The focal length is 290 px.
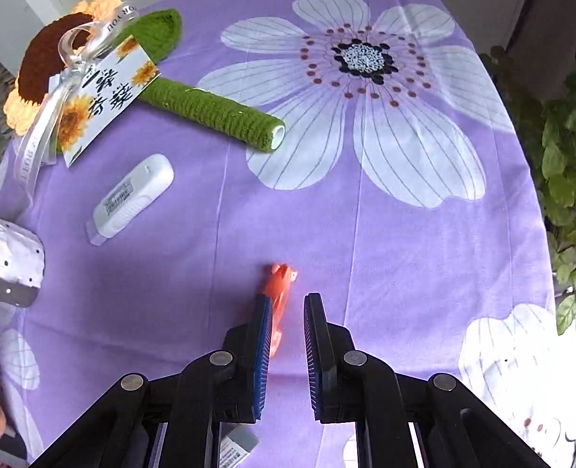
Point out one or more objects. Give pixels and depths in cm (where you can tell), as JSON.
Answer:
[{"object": "white correction tape", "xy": [131, 199], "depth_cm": 16.4}, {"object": "grey eraser", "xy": [238, 448], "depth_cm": 12.0}, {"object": "crochet sunflower", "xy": [50, 63]}, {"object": "holder", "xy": [2, 253]}]

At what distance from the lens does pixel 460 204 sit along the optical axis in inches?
5.85

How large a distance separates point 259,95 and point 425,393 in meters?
0.20

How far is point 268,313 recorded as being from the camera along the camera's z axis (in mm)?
104

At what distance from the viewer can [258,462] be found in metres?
0.12

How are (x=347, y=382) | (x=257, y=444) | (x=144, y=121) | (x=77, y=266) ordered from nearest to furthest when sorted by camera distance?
1. (x=347, y=382)
2. (x=257, y=444)
3. (x=77, y=266)
4. (x=144, y=121)

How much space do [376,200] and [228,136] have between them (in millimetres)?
105

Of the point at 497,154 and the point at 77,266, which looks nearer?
the point at 497,154

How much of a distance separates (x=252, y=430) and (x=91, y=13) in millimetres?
437

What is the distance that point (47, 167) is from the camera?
0.22m

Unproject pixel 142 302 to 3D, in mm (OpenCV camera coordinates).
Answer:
(-89, 42, 161)

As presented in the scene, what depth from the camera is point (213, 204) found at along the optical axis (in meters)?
0.17

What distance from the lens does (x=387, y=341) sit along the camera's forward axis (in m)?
0.13

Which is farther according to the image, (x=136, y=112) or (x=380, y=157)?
(x=136, y=112)

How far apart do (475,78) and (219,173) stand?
0.21 metres

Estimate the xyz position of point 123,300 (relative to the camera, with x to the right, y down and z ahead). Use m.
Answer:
(-0.105, 0.043, 0.163)

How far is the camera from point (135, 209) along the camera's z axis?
0.17m

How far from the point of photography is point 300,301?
0.484 feet
